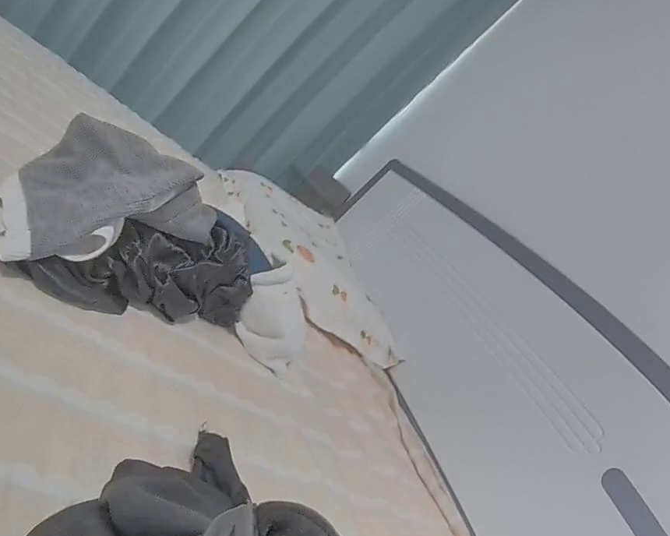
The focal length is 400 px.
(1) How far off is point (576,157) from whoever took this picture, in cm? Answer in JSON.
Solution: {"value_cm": 97.0}
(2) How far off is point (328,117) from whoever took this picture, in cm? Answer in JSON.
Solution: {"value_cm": 166.6}
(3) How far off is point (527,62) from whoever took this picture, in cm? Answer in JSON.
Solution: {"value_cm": 131.9}
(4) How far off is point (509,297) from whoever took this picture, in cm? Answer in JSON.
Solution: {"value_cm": 85.9}
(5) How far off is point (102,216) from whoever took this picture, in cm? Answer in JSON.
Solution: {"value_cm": 33.1}
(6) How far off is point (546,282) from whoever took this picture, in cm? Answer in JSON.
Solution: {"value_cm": 82.4}
